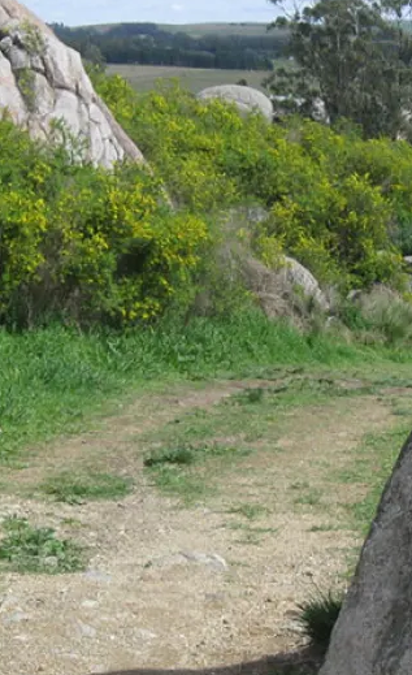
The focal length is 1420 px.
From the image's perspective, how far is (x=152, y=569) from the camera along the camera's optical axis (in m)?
6.93

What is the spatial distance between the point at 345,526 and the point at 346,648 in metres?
3.96

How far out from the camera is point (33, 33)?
18.1 metres

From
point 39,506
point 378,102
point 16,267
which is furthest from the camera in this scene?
point 378,102

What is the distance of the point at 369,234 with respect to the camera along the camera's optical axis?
19.3 m

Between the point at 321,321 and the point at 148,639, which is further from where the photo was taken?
the point at 321,321

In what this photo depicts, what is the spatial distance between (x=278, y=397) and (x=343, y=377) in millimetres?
1601

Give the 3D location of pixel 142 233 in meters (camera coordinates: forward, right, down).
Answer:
(13.99, -0.63, -1.02)

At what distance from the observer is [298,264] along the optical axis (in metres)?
17.3

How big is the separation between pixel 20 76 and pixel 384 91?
91.7 feet

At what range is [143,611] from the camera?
6096mm

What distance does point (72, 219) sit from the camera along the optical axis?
13937 mm

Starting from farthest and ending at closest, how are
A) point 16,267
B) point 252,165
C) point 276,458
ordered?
point 252,165 > point 16,267 > point 276,458

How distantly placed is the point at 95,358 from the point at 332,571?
6435mm

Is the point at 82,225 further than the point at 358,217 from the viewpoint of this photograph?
No

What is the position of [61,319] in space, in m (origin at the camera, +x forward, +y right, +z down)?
(13.85, -1.40, -0.18)

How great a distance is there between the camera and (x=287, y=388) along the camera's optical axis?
12.7 meters

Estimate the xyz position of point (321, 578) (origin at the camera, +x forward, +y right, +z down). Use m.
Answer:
(6.78, 0.55, 1.14)

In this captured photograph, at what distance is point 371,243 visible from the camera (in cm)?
1918

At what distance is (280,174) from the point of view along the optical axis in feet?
63.7

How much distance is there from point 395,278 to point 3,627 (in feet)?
44.8

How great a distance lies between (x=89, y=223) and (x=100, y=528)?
21.7 ft

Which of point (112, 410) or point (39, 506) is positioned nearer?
point (39, 506)
